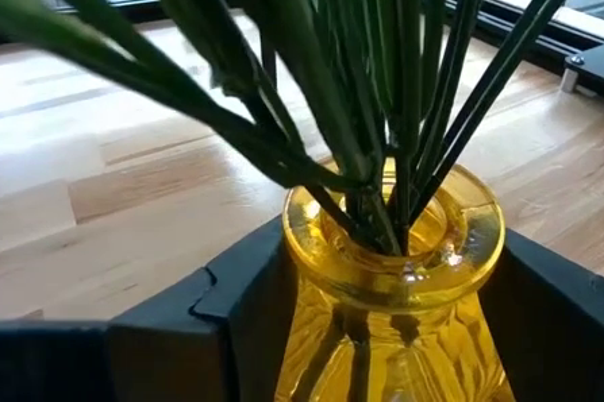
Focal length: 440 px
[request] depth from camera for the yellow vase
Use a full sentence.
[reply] The depth of the yellow vase is 0.087 meters.
